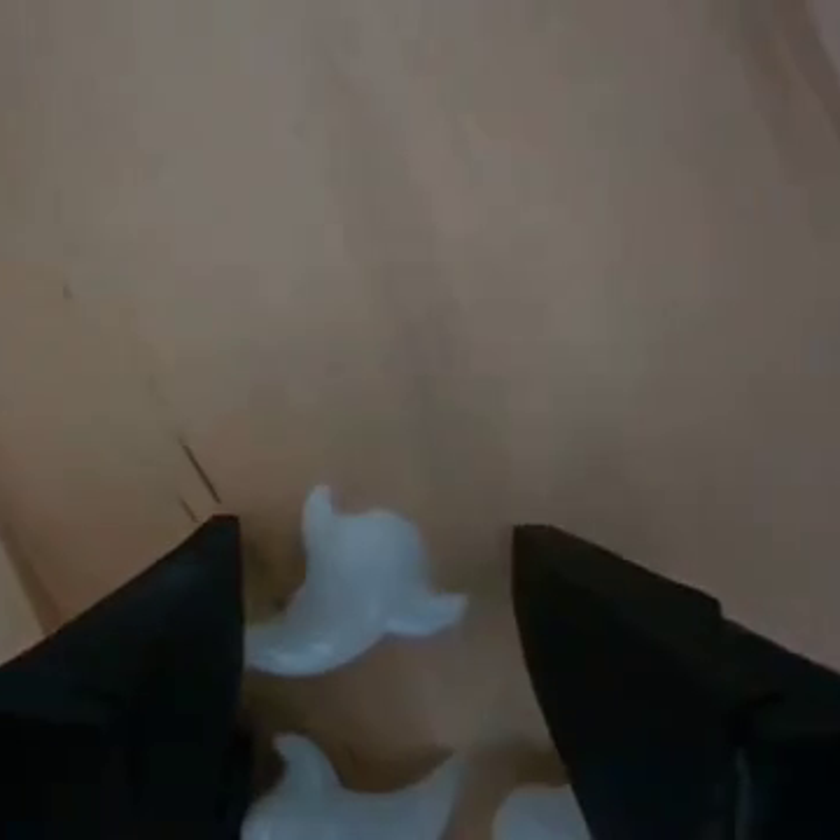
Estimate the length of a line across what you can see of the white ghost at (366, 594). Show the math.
Physical size ~ 2.3 cm
Endpoints: (335, 666), (401, 519)
Size in pixels = sqrt((401 - 335)**2 + (666 - 519)**2) = 161 px
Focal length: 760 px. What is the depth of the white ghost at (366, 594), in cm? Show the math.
Distance from the camera = focal length * physical size / size in pixels = 760 * 2.3 / 161 = 10.9 cm
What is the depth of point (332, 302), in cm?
10.8
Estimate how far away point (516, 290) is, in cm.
10.8
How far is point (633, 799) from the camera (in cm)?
7.7
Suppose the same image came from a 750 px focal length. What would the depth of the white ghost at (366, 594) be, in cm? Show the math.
Distance from the camera = focal length * physical size / size in pixels = 750 * 2.3 / 161 = 10.7 cm
